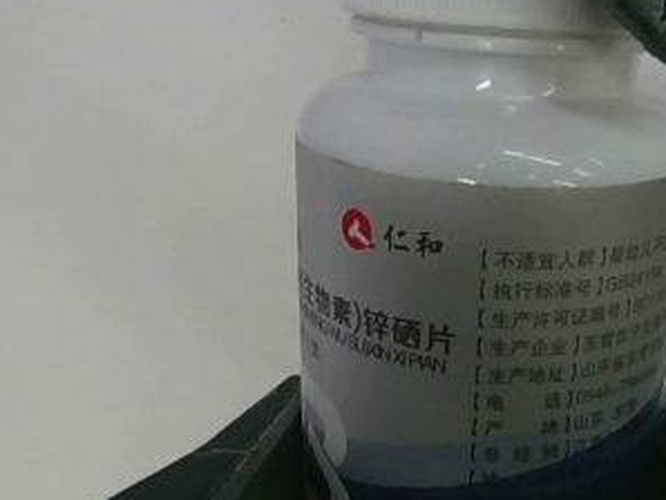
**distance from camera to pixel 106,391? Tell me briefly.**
Pixel 106,391 lies at roughly 43.1 cm from the camera.

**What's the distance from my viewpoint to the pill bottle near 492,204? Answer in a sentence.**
From where the picture was taken, the pill bottle near 492,204 is about 8.5 cm away.

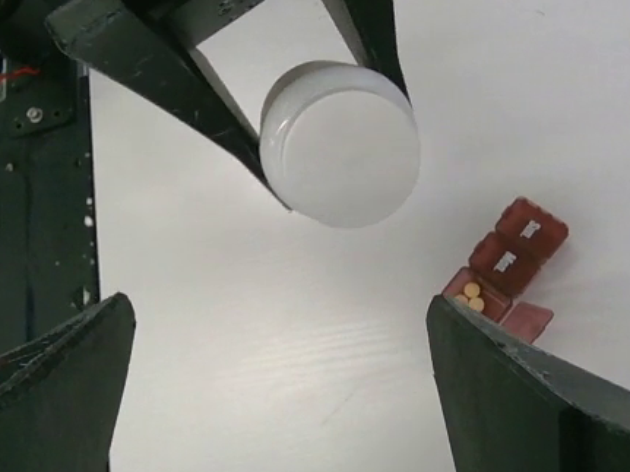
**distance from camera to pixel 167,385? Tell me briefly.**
Pixel 167,385 lies at roughly 42.0 cm from the camera.

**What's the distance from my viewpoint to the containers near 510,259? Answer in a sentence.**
From where the picture was taken, the containers near 510,259 are about 36.8 cm away.

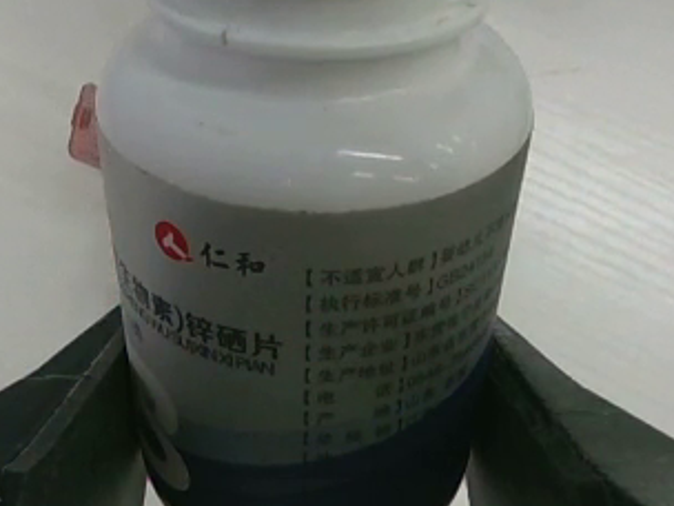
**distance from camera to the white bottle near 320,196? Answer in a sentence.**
The white bottle near 320,196 lies at roughly 8.0 cm from the camera.

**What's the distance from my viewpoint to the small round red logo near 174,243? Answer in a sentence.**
From where the picture was taken, the small round red logo near 174,243 is about 8.7 cm away.

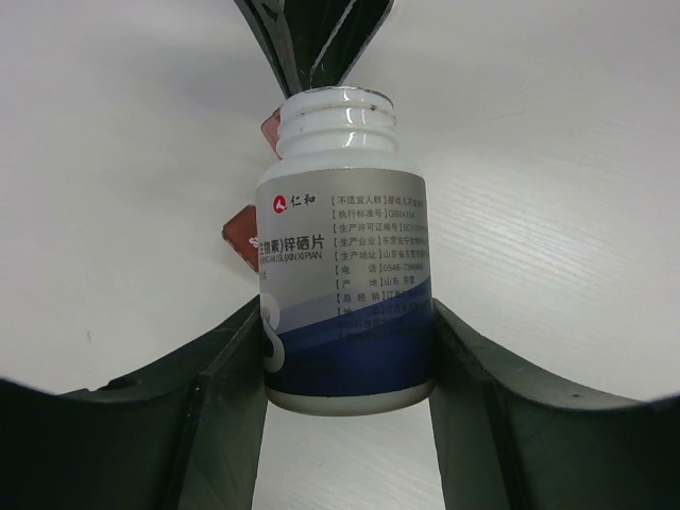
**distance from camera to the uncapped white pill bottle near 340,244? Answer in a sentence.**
The uncapped white pill bottle near 340,244 lies at roughly 10.1 cm from the camera.

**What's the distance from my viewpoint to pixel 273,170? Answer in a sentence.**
From where the picture was taken, pixel 273,170 is about 11.1 cm away.

